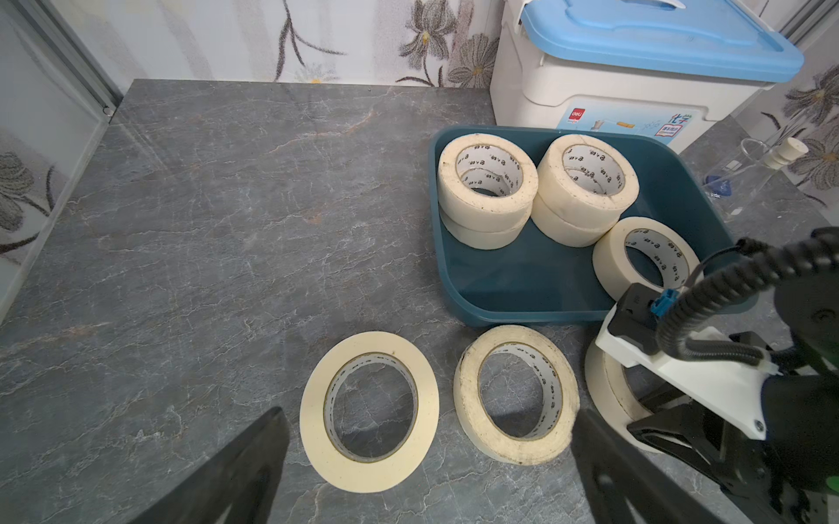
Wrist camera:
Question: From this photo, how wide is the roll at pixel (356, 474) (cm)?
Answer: 11.5cm

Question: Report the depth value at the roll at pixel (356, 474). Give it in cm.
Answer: 22.5cm

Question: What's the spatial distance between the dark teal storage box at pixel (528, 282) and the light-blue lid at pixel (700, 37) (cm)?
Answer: 33.2cm

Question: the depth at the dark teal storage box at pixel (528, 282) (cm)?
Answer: 35.9cm

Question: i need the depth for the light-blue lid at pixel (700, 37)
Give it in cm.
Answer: 33.9cm

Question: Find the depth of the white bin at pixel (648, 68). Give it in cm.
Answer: 32.1cm

